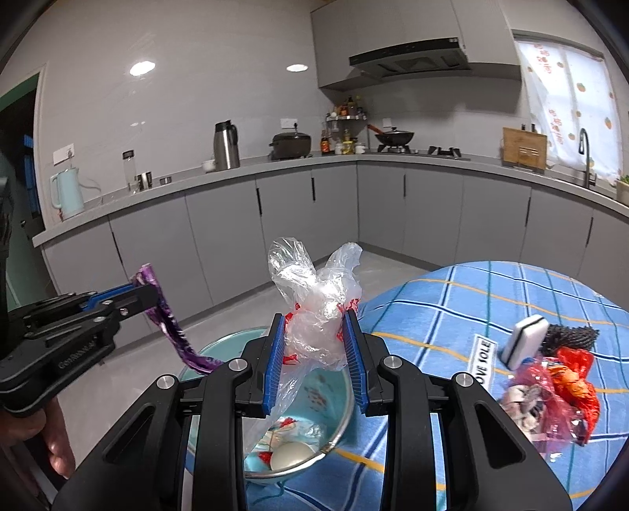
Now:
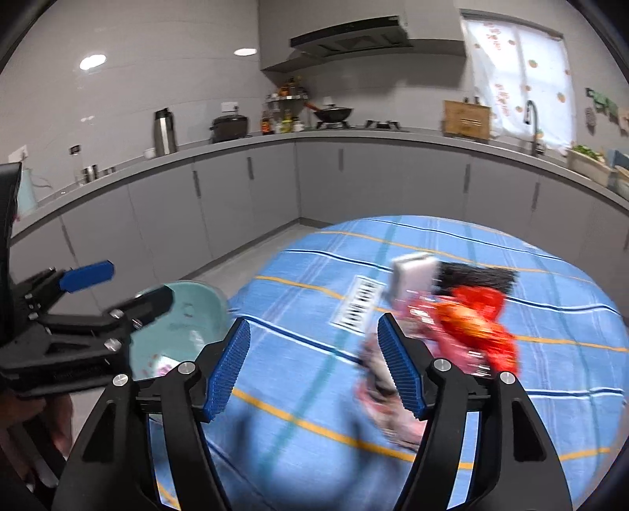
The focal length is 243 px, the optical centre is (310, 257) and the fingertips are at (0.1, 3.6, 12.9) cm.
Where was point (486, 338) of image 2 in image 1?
[584, 397]
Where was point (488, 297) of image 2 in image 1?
[584, 359]
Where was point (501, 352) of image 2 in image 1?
[591, 408]
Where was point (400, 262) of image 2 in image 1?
[522, 328]
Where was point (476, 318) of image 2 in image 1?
[579, 381]
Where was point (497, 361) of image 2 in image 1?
[588, 416]
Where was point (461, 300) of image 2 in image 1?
[562, 360]
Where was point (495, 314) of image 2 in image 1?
[585, 372]
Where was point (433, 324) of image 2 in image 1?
[549, 387]
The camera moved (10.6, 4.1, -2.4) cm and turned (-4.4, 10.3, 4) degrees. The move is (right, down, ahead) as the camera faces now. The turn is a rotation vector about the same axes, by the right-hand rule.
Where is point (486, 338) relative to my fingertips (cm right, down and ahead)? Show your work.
Match in image 1: (584, 397)
Lens distortion: too large to triangulate
Depth ≈ 15.5 cm
Right of the camera ≈ 14.7 cm
Down from the camera ≈ 6.8 cm
From the fingertips = (right, down, depth) − fingertips = (14.7, 6.8, 15.5) − (0.1, 3.6, 12.9) = (14.6, 3.2, 2.6) cm
Between the fingers? no
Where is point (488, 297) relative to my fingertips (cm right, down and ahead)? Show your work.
Match in image 1: (584, 359)
Lens distortion: too large to triangulate
Depth ≈ 19.7 cm
Right of the camera ≈ 18.2 cm
Down from the camera ≈ 4.2 cm
From the fingertips = (right, down, depth) − fingertips = (18.2, 4.2, 19.7) − (0.1, 3.6, 12.9) = (18.1, 0.6, 6.8) cm
Between the fingers? no
